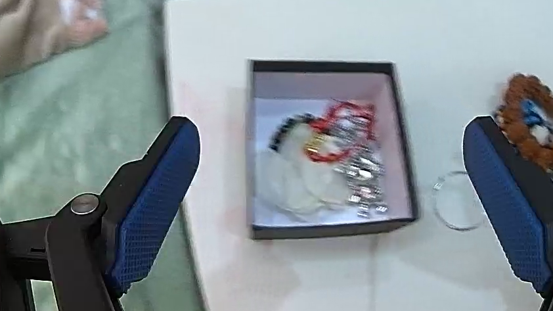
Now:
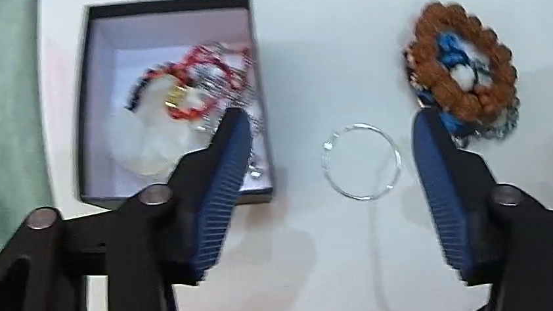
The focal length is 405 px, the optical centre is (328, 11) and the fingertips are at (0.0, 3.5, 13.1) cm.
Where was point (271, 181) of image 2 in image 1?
[394, 215]
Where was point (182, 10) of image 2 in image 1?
[334, 71]
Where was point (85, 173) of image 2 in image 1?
[250, 207]
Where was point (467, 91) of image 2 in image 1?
[544, 146]
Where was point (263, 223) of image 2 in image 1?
[386, 250]
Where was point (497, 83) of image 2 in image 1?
out of view
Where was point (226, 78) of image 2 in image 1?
[356, 129]
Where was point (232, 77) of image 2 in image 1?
[360, 128]
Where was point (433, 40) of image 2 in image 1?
[519, 105]
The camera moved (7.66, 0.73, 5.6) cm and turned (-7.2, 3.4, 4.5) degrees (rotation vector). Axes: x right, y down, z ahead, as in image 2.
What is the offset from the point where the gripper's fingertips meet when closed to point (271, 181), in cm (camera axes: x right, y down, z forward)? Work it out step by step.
Match in image 1: (394, 215)
Lens distortion: too large to triangulate
Depth ≈ 18.1 cm
Right of the camera ≈ -2.7 cm
Down from the camera ≈ 8.1 cm
From the fingertips = (right, down, depth) − fingertips = (-2.7, 8.1, 18.1) − (0.0, 3.5, 13.1) = (-2.7, 4.6, 5.0) cm
Would the fingertips close on that exact spot? no
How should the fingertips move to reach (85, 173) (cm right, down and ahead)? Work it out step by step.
Match in image 1: (250, 207)
Lens distortion: too large to triangulate
Depth ≈ 17.2 cm
Right of the camera ≈ -12.8 cm
Down from the camera ≈ 8.5 cm
From the fingertips = (right, down, depth) − fingertips = (-12.8, 8.5, 17.2) − (0.0, 3.5, 13.1) = (-12.8, 5.0, 4.1) cm
Would the fingertips close on that exact spot? no
